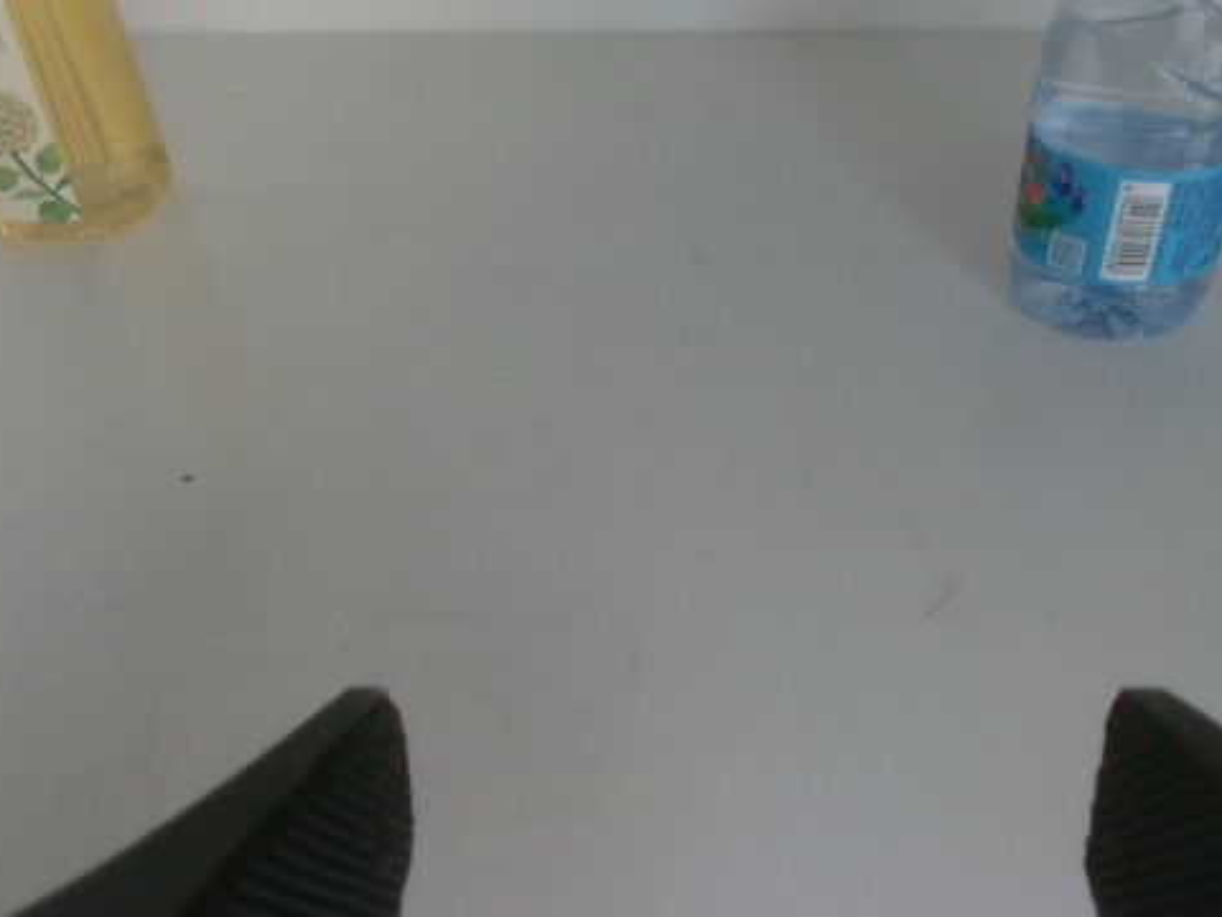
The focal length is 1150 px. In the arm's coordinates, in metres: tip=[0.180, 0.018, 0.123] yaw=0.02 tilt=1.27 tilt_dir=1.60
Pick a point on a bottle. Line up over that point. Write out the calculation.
Bottle: pixel (1149, 87)
Going straight down, the gripper lands: below the picture
Gap right in the picture ≈ 0.115 m
Gap up in the picture ≈ 0.241 m
Picture right, in the arm's axes = (cos(yaw), sin(yaw)) = (cos(0.02), sin(0.02)) = (1.000, 0.020)
Picture up, in the arm's axes = (-sin(yaw), cos(yaw)) = (-0.020, 1.000)
Move = gap right × picture right + gap up × picture up = 0.115 × (1.000, 0.020) + 0.241 × (-0.020, 1.000) = (0.110, 0.243) m
New position = tip + move = (0.180, 0.018) + (0.110, 0.243) = (0.290, 0.261) m
Length of the move = √(0.110² + 0.243²) = 0.267 m
Lined up already (within 0.02 m)? 0.267 ≥ 0.02, so no
